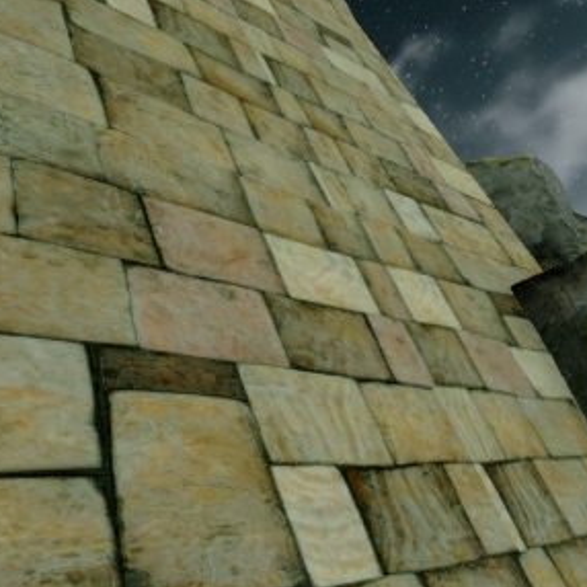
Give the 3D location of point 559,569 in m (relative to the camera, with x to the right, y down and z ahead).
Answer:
(0.90, 0.94, 2.19)

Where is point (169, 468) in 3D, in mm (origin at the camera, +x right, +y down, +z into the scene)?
(-289, 411, 1493)

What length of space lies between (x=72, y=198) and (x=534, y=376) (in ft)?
7.42

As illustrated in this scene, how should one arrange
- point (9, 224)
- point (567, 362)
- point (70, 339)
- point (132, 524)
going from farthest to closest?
point (567, 362) → point (9, 224) → point (70, 339) → point (132, 524)

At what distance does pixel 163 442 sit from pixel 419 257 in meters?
2.00

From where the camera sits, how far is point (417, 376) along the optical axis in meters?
2.47

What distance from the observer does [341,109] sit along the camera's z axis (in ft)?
13.1

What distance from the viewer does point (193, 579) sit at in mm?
1340

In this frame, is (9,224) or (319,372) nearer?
(9,224)

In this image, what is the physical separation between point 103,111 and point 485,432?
183cm

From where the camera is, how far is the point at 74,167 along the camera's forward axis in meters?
2.04

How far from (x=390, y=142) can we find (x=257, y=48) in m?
0.99

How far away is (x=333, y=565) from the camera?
160cm

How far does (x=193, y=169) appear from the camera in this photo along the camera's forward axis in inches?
97.5

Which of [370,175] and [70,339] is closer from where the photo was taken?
[70,339]

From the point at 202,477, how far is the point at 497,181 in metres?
4.70

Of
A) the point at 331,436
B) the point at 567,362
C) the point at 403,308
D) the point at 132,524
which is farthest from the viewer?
the point at 567,362

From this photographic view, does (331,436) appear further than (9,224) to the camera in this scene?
Yes

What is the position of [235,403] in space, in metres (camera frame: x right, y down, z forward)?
(-0.16, 0.30, 1.77)

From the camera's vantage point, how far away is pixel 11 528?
1.19 meters

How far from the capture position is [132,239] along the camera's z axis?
1979 millimetres

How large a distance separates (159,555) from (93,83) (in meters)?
1.78

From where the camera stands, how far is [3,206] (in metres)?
1.74
